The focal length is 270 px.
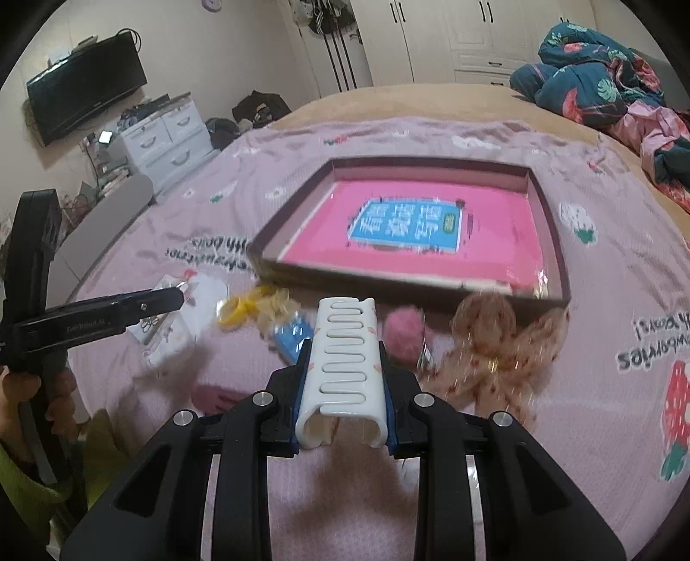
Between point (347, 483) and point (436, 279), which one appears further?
point (436, 279)

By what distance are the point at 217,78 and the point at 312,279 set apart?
242.1 centimetres

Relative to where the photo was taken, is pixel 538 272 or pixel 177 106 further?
pixel 177 106

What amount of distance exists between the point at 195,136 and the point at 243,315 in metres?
1.557

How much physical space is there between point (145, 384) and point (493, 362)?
0.321m

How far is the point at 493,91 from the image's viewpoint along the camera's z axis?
0.911 meters

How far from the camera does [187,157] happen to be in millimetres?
1224

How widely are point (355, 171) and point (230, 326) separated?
0.288 meters

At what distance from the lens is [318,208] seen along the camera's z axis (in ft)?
1.182

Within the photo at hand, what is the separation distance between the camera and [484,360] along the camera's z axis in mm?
147

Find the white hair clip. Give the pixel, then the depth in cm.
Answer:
(343,366), 8.7 cm

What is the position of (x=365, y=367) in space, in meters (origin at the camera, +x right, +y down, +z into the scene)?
(0.008, 0.028, 0.086)

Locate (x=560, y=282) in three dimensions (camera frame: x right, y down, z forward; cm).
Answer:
(18.0, -0.1, 16.4)

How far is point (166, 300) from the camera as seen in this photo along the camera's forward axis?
0.169 meters

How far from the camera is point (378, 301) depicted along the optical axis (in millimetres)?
227

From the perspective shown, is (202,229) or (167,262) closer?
(167,262)

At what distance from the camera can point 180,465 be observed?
0.143 feet

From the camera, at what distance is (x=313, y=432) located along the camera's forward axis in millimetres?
75
